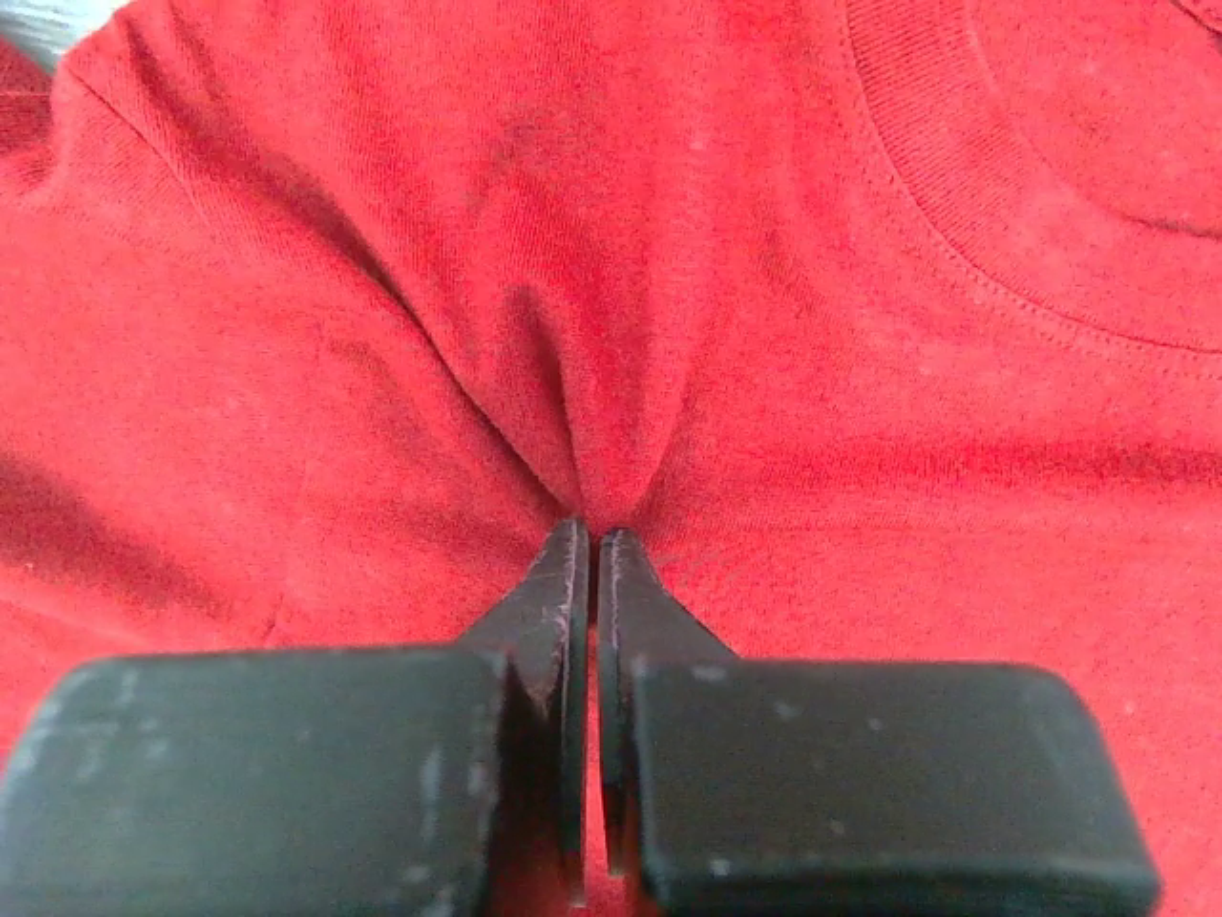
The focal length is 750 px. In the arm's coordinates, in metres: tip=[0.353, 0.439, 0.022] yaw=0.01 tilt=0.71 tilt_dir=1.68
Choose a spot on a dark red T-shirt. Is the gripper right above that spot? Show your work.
Dark red T-shirt: at (829, 297)
Going straight down, the gripper lands at: (599, 548)
Offset right in the picture ~ 0.040 m
Offset up in the picture ~ 0.050 m
Picture right, in the arm's axes = (cos(yaw), sin(yaw)) = (cos(0.01), sin(0.01)) = (1.000, 0.010)
Picture up, in the arm's axes = (-sin(yaw), cos(yaw)) = (-0.010, 1.000)
Move = offset right * picture right + offset up * picture up = 0.040 * (1.000, 0.010) + 0.050 * (-0.010, 1.000) = (0.040, 0.050) m
Goal = tip + move = (0.353, 0.439) + (0.040, 0.050) = (0.393, 0.489) m
Length of the move = sqrt(0.040**2 + 0.050**2) = 0.064 m
Lined up (within 0.02 m)? 0.064 >= 0.02, so no
